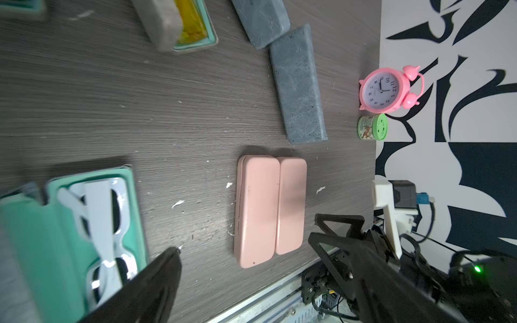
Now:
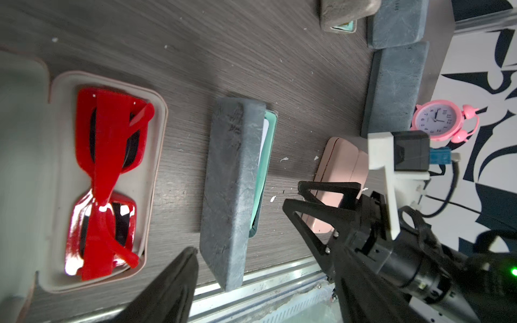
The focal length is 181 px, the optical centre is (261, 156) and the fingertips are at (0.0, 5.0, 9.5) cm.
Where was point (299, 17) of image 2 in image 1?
[129, 53]
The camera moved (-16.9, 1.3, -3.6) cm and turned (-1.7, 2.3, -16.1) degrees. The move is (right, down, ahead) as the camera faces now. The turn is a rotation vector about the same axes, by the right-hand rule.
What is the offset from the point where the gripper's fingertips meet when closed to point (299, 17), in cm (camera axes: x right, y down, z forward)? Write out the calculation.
Same point in image 1: (129, 53)
Lens distortion: small
Without the rotation = (129, 53) rotated by (1.7, -2.3, 16.1) degrees = (151, 7)
Parallax in x = 151 - 299 = -148 px
Pixels from centre = 151 - 261 = -110 px
Depth = (focal length · move right - pixels from centre · move ahead) / parallax = (181 · (-16.9) - (-110) · (-3.6)) / (-148) = (-3058.9 - 396) / (-148) = -3454.9 / (-148) = 23.3 cm
Right of the camera ≈ 4.9 cm
Down from the camera ≈ -16.8 cm
Offset = (right, down, depth) - fingertips = (4.9, -16.8, 23.3) - (0.0, 5.0, 9.5) = (4.9, -21.8, 13.8) cm
Would the fingertips close on that exact spot? no
